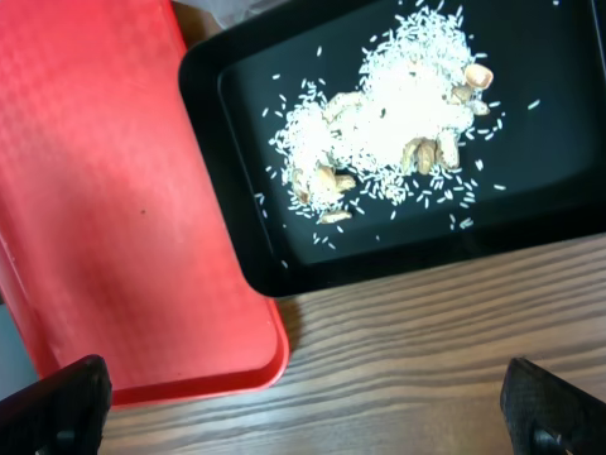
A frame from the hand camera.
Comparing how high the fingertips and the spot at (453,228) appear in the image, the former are lower.
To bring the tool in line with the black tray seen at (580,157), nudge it right.
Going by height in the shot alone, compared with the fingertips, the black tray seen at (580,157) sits higher.
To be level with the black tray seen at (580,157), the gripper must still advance 183 mm.
